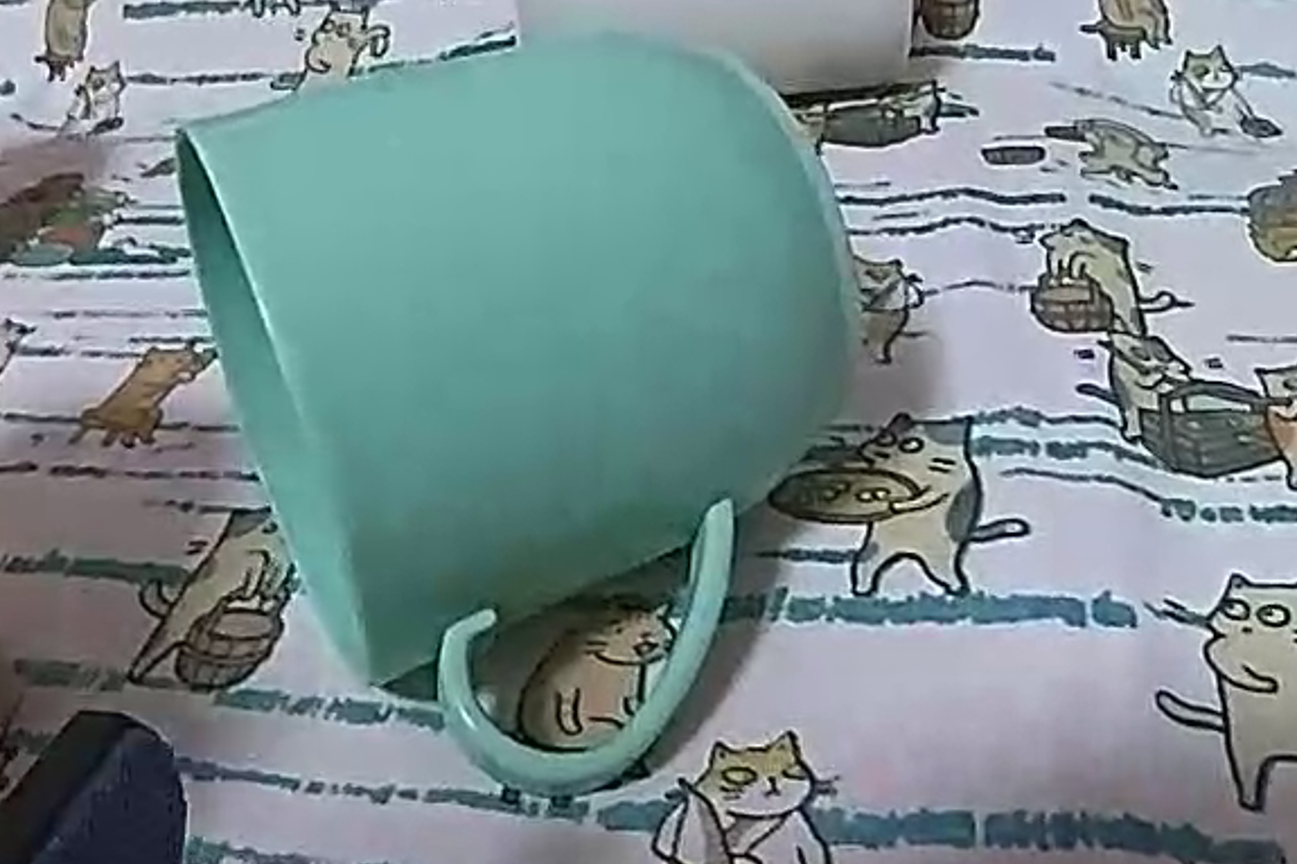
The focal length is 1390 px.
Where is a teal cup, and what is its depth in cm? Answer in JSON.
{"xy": [531, 310], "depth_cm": 18.2}
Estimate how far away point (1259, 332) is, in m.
0.289
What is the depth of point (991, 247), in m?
0.324
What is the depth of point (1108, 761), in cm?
19.2
